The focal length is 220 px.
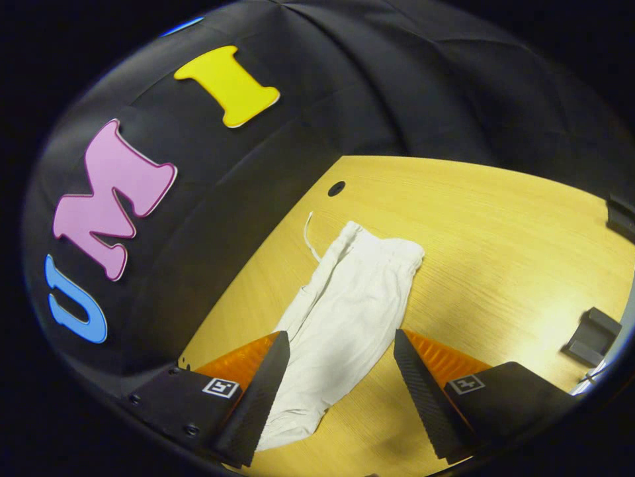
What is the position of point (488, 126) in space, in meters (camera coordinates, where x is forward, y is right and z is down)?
(0.394, 0.497, -0.384)

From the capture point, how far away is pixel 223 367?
0.278 feet

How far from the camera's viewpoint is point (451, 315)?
0.187m

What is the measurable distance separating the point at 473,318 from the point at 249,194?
1.821 ft

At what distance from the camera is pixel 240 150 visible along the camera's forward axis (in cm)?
45.9

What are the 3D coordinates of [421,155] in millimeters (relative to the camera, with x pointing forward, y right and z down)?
(623, 356, -330)

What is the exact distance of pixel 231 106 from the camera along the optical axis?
381 millimetres

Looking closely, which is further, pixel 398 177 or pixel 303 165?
pixel 303 165

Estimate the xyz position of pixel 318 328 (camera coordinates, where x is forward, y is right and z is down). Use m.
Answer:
(0.277, 0.000, 0.144)

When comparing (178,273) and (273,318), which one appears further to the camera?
(178,273)

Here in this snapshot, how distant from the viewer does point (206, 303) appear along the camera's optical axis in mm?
581

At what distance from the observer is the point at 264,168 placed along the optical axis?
525 mm

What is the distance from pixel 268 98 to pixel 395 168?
37.7 centimetres

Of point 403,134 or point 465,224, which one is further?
point 403,134

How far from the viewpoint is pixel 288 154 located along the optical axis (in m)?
0.546

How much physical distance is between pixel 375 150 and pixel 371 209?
39.6 centimetres

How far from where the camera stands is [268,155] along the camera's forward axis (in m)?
0.513

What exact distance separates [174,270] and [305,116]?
0.602 m

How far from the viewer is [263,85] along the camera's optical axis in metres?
0.390

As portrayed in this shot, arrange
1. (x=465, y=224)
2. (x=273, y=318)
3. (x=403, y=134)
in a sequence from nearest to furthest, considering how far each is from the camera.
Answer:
1. (x=465, y=224)
2. (x=273, y=318)
3. (x=403, y=134)

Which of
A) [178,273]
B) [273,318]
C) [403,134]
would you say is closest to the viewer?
[273,318]

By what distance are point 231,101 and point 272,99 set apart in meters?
0.109

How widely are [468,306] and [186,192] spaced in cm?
57.7
